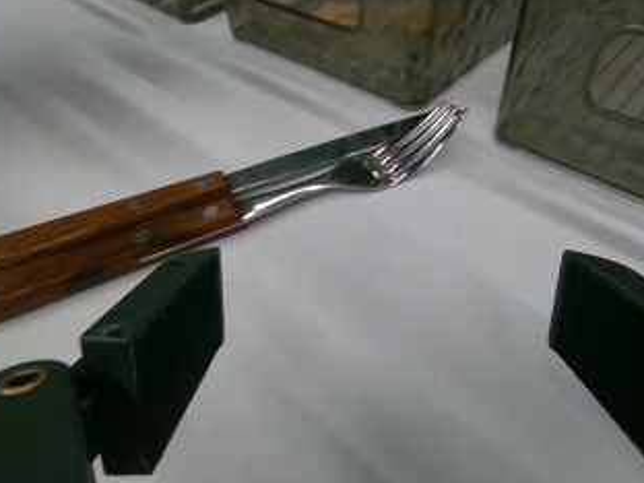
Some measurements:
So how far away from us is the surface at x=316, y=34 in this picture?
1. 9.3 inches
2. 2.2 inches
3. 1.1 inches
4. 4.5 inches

1.

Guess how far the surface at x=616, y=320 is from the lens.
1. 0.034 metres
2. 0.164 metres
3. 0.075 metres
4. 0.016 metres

3.

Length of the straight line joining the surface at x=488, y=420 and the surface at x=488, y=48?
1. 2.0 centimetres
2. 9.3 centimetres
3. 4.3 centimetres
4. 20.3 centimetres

4.

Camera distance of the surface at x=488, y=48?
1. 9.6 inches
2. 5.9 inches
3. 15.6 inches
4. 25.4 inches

1.

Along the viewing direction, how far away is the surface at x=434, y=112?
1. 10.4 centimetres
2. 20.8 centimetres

2.

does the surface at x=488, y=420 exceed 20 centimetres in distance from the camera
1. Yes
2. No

2.

